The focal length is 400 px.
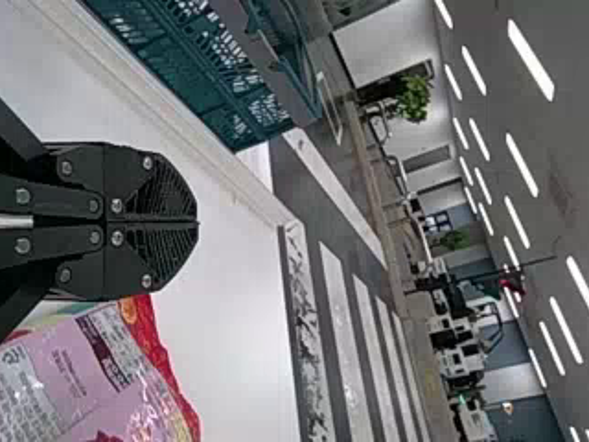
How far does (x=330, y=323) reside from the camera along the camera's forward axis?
10.376ft

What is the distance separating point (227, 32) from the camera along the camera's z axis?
0.469 m

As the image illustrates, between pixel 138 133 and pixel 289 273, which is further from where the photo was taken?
pixel 289 273

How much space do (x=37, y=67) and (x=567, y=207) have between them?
6.154 metres

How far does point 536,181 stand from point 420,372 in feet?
11.705

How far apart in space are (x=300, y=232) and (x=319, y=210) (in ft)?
2.511

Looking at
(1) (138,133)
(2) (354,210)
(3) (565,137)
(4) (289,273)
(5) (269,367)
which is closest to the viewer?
(1) (138,133)

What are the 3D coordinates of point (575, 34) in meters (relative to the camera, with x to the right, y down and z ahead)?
(2.624, -1.752, 3.529)

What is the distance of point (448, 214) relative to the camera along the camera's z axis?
37.344ft

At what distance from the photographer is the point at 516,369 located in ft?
40.362

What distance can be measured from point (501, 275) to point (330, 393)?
4431mm

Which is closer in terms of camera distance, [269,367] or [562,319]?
[269,367]

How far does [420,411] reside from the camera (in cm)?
541.0

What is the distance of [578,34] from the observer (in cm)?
345.5

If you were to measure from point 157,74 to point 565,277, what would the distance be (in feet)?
24.109

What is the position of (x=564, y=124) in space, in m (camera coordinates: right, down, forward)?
(3.109, -1.118, 4.374)

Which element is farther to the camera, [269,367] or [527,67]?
[527,67]

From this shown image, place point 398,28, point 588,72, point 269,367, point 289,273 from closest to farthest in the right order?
point 269,367 → point 289,273 → point 588,72 → point 398,28

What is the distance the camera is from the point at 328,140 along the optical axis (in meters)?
5.567

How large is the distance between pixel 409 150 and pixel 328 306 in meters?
8.581

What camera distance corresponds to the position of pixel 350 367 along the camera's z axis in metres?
3.263

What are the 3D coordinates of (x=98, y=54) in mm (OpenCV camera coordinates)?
(-194, -166, 408)

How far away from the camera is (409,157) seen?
10.961 meters
